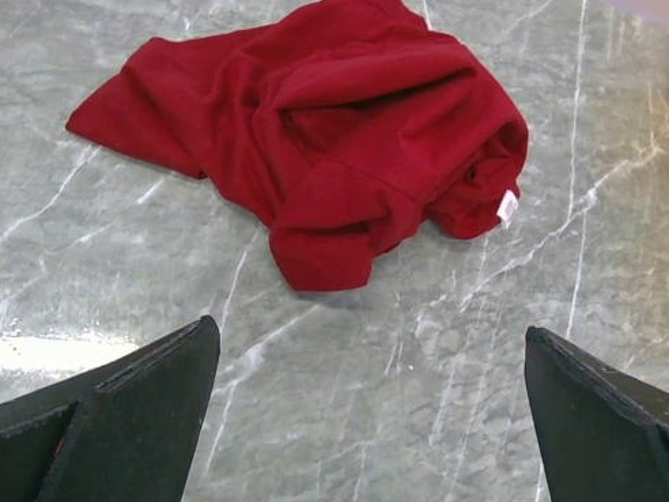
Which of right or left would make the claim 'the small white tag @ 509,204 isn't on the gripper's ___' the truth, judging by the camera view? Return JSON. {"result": "left"}
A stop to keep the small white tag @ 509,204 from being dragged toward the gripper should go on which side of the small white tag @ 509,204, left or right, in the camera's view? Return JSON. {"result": "left"}
